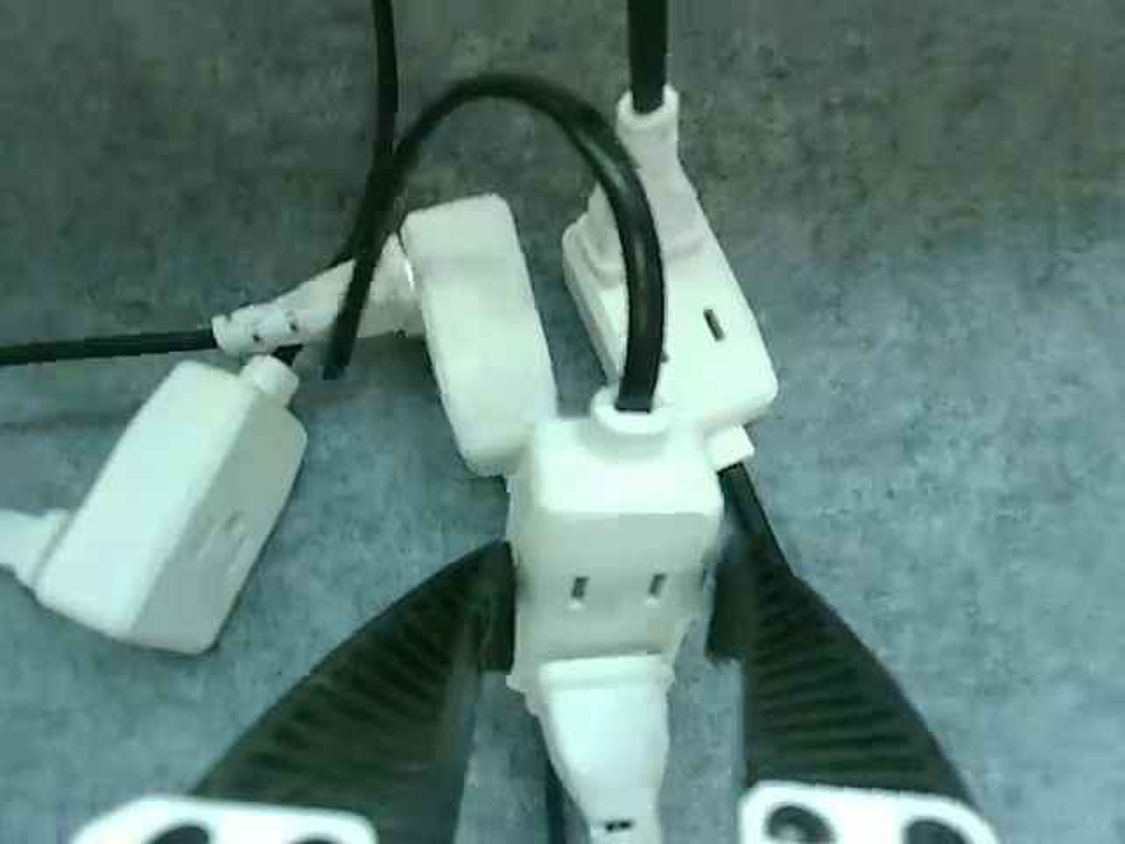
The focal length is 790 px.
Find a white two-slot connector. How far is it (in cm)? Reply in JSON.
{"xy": [616, 502], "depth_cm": 11.1}
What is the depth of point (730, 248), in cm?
18.6
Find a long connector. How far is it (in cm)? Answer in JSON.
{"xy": [477, 336], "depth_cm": 14.5}
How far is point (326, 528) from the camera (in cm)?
16.8
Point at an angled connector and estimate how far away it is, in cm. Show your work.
Location: (167, 502)
Endpoints: (84, 625), (213, 365)
Span in the image = √((213 - 84)² + (625 - 365)²) = 290 px
True span ≈ 5.0 cm
Distance = focal length × true span / span in the image = 790 × 5.0 / 290 = 13.6 cm
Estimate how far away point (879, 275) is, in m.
0.183
